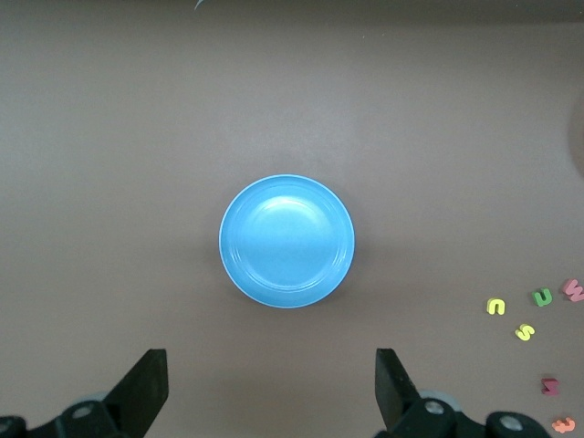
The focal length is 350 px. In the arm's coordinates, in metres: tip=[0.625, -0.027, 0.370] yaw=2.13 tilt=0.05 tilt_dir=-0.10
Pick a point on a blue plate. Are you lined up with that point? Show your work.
Blue plate: pixel (286, 240)
Where the gripper would land: (295, 233)
Error right in the picture ≈ -0.014 m
Error up in the picture ≈ -0.010 m
Picture right, in the arm's axes = (cos(yaw), sin(yaw)) = (cos(2.13), sin(2.13)) = (-0.531, 0.848)
Picture up, in the arm's axes = (-sin(yaw), cos(yaw)) = (-0.848, -0.531)
Move = error right × picture right + error up × picture up = -0.014 × (-0.531, 0.848) + (-0.010) × (-0.848, -0.531) = (0.016, -0.007) m
Target = tip + move = (0.625, -0.027) + (0.016, -0.007) = (0.641, -0.034) m
Distance to move = √(0.016² + (-0.007)²) = 0.017 m
Lined up (within 0.02 m)? 0.017 < 0.02, so yes
